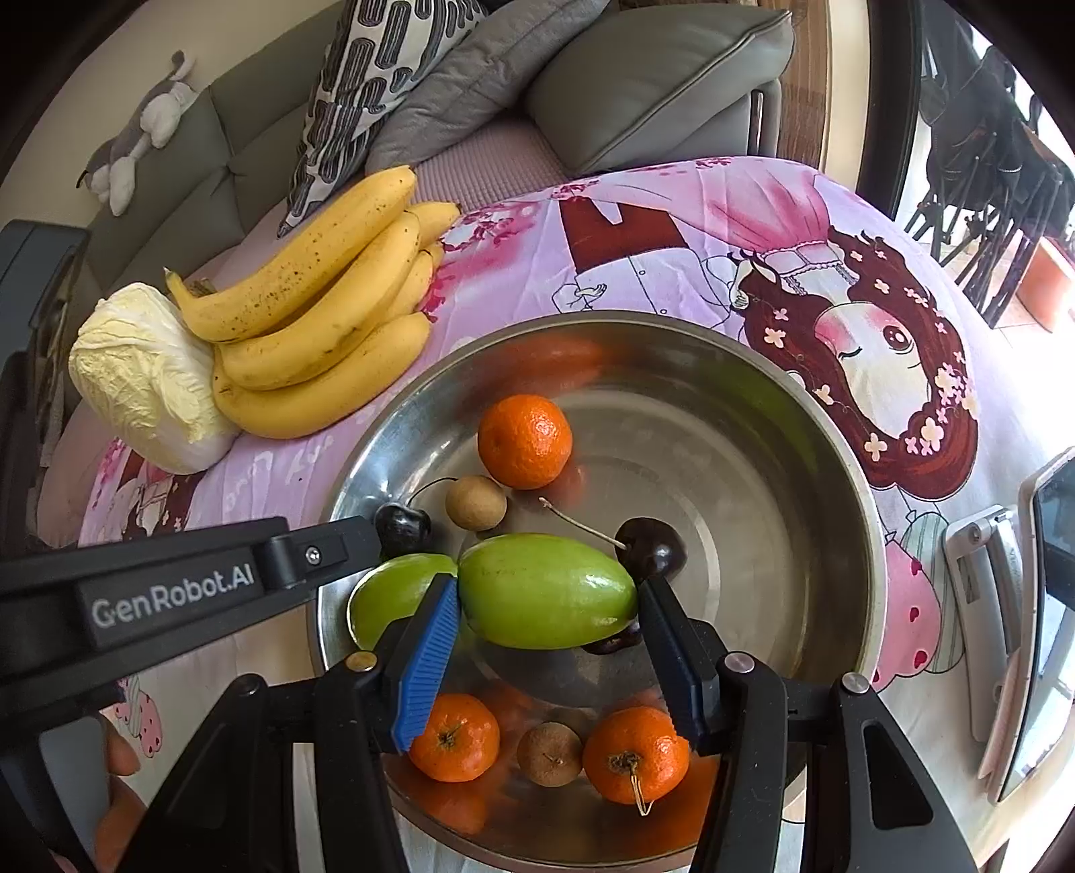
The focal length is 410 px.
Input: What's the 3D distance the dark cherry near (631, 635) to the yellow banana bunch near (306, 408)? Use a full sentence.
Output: The vector from the dark cherry near (631, 635) to the yellow banana bunch near (306, 408) has a length of 0.231 meters.
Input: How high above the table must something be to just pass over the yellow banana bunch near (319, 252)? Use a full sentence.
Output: The top of the yellow banana bunch near (319, 252) is 0.105 meters above the table.
